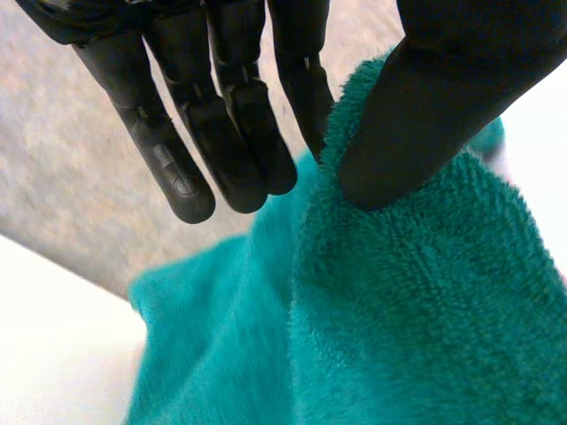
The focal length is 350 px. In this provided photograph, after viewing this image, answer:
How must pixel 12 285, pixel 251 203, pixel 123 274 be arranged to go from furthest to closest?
pixel 123 274
pixel 12 285
pixel 251 203

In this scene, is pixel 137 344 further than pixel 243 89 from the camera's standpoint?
Yes

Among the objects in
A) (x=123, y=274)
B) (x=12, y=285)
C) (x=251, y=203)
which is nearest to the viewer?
(x=251, y=203)

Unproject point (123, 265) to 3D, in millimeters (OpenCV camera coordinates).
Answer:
(-230, 71, 496)

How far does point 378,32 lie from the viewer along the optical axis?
519mm

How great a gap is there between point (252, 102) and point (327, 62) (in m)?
0.422

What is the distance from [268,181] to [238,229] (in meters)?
0.396

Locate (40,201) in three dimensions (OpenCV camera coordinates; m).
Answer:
(-0.323, -0.019, 0.456)

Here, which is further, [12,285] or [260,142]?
[12,285]

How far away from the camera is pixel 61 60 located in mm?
431

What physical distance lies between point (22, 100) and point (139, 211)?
0.634 feet

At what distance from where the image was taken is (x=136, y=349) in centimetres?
41.9

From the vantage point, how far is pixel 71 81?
438mm

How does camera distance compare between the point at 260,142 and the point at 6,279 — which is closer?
the point at 260,142

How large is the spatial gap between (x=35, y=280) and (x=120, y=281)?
102 millimetres

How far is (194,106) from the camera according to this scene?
4.92 inches

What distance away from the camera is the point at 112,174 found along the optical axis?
470mm

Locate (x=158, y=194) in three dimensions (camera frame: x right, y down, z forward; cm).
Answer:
(-17.8, -3.0, 48.9)

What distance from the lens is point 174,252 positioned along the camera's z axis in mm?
510

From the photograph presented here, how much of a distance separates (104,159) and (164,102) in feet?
0.365

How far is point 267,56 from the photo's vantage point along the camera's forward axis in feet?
1.600

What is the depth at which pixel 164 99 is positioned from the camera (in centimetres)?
46.9

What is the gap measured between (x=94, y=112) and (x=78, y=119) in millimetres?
23
